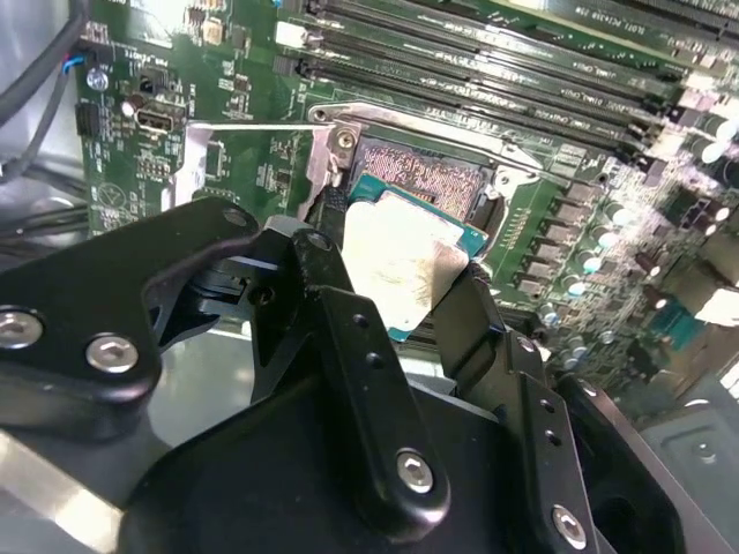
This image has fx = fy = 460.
1. Depth of the point at <696, 407> from the viewer?
approx. 22.1 cm
2. What's the depth to the socket pins near <422, 173>?
approx. 19.7 cm
3. What's the distance to the cpu near <398, 260> from the camera position?
approx. 14.4 cm
4. How far does the camera sit from the point at <711, 124>?
approx. 18.2 cm
5. The point at <422, 52> — depth?
approx. 17.1 cm
6. So is the point at <584, 166> further from the camera than 40 cm, would you say? Answer yes or no.
no
